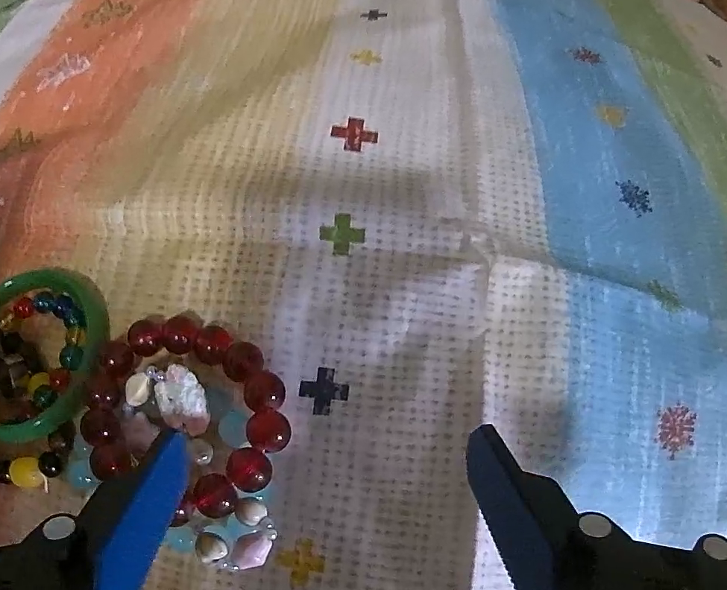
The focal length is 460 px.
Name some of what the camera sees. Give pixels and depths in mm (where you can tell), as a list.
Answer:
- striped cloth (560, 206): 186 mm
- multicoloured bead bracelet (63, 311)
- red bead bracelet (180, 337)

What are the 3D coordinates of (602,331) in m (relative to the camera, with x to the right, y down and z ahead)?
(0.091, 0.013, 0.158)

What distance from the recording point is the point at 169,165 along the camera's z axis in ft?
0.59

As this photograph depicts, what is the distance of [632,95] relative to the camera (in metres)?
0.24

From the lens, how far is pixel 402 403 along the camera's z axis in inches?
5.72

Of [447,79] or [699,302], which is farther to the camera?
[447,79]

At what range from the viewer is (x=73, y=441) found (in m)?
0.13

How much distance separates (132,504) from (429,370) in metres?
0.10

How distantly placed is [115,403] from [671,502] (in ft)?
0.68

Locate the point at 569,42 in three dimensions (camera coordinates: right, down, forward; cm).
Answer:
(14.2, -17.3, 25.7)

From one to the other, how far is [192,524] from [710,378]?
212mm

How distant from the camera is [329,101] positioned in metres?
0.20

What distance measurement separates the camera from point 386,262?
0.16 m

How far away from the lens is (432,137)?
196 mm

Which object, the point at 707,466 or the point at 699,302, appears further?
the point at 699,302

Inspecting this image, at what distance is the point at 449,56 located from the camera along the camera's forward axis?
0.747 ft

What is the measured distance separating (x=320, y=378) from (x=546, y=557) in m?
0.10

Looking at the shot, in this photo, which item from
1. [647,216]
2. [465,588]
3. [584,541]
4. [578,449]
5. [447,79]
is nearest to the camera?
[584,541]
